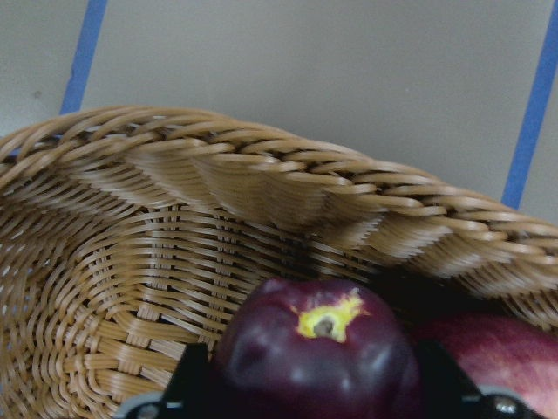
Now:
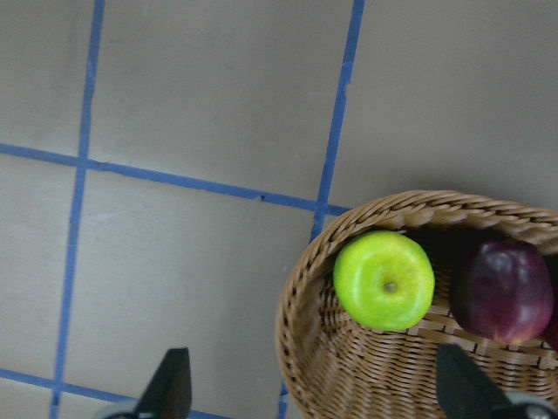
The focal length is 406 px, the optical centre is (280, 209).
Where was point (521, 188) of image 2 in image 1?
[407, 159]
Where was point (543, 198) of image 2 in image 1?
[445, 179]
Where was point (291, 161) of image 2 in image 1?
[12, 76]
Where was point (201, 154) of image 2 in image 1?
out of view
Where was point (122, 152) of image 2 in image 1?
out of view
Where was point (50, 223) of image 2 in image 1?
out of view
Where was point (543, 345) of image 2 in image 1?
out of view
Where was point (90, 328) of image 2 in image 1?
out of view
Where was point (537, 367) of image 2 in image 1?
out of view
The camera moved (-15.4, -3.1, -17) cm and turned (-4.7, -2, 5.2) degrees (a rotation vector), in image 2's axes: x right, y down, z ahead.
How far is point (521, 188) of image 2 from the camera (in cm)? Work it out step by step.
Match in image 1: (407, 159)
Lens distortion: small
With the camera's turn undone = (407, 159) rotated by (4.7, 2, -5.2) degrees = (418, 112)
Parallax in x = 418 − 521 = -103 px
Pixels from centre = 418 − 280 = 138 px
Depth = (focal length × move right − pixels from centre × move ahead) / parallax = (406 × (-15.4) − 138 × (-17)) / (-103) = (-6252.4 − (-2346)) / (-103) = -3906.4 / (-103) = 37.9 cm
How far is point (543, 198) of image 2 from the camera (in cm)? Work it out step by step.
Match in image 1: (445, 179)
Lens distortion: small
With the camera's turn undone = (445, 179) rotated by (4.7, 2, -5.2) degrees = (459, 129)
Parallax in x = 459 − 543 = -84 px
Pixels from centre = 459 − 280 = 179 px
Depth = (focal length × move right − pixels from centre × move ahead) / parallax = (406 × (-15.4) − 179 × (-17)) / (-84) = (-6252.4 − (-3043)) / (-84) = -3209.4 / (-84) = 38.2 cm
